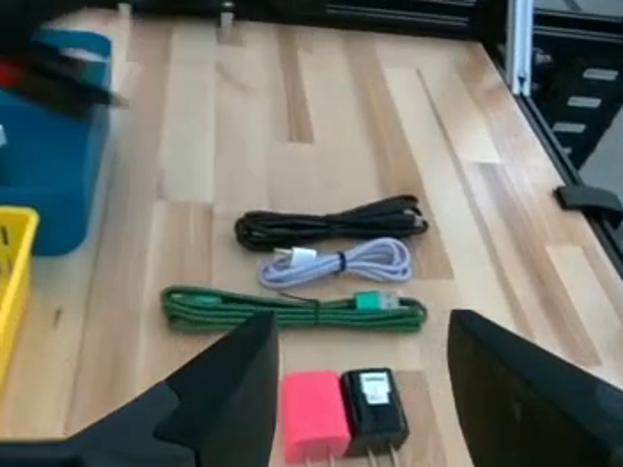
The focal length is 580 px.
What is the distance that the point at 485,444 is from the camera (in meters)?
0.09

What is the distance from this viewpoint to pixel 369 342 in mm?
376

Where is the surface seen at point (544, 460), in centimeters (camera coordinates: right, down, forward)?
(2.8, 2.8, 6.9)

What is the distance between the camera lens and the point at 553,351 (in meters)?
0.39

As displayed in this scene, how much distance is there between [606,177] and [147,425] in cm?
232.3

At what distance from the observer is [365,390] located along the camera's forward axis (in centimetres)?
31.4

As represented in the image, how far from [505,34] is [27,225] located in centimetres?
59.1

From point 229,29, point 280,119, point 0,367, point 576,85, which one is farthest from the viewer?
point 576,85

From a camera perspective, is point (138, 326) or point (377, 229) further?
point (377, 229)

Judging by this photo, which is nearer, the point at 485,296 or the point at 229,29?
the point at 485,296

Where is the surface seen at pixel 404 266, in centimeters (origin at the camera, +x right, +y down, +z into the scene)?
(6.7, 2.4, 41.6)

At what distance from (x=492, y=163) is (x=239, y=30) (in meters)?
0.31

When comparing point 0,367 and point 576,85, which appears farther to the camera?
point 576,85

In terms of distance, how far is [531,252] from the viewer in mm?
461

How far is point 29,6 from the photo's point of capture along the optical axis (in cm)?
21.6

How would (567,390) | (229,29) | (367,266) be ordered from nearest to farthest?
(567,390)
(367,266)
(229,29)

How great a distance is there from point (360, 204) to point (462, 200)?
0.09 metres

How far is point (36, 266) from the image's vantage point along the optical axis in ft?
1.24

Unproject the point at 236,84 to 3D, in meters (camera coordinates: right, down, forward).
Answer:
(-0.074, -0.147, 0.565)

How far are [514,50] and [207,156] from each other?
15.04 inches

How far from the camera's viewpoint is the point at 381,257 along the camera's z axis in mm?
421

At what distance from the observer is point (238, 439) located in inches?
2.89

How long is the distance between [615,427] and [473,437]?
0.108 feet
